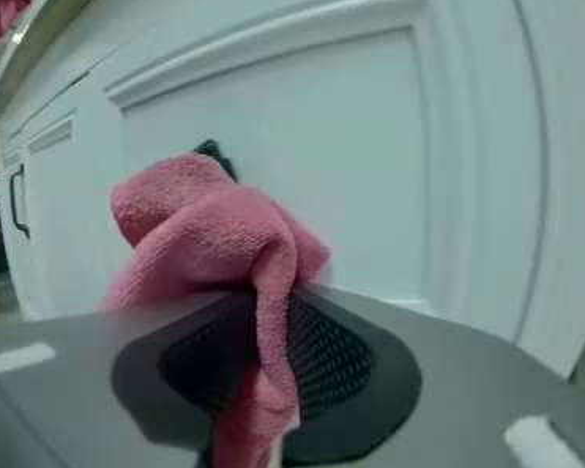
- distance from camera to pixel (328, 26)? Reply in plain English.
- I'd say 7.6 cm.
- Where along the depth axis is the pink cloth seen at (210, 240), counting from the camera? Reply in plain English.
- Roughly 9.2 cm from the viewpoint.
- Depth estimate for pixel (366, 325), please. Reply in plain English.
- The camera is 7.4 cm from pixel (366, 325).
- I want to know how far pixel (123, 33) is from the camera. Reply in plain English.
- It's about 11.2 cm away.
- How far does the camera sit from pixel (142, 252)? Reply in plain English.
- Roughly 8.5 cm.
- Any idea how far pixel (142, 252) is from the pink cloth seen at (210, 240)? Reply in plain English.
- About 2.8 cm apart.
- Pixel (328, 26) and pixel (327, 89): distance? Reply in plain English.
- ~2.8 cm
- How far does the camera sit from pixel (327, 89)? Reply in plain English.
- Depth: 9.0 cm.
